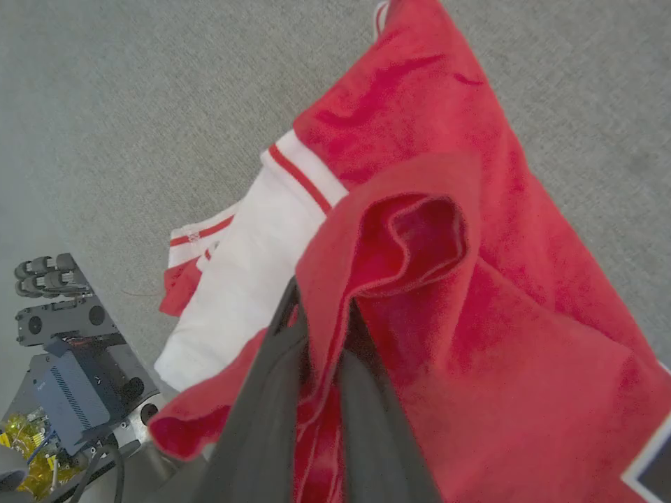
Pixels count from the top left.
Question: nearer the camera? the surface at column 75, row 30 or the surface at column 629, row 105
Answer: the surface at column 629, row 105

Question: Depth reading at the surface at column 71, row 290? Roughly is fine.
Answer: 38 cm

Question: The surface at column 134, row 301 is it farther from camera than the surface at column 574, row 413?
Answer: yep

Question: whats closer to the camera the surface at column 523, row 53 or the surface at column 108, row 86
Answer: the surface at column 523, row 53

